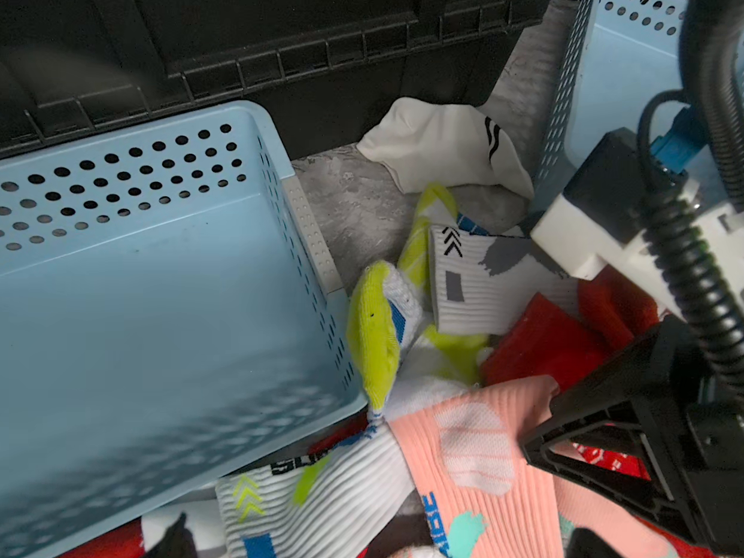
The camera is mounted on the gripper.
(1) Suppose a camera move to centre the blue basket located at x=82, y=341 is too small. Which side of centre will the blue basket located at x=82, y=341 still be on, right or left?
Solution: Left
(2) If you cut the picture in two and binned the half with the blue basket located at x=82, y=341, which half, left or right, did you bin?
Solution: Left
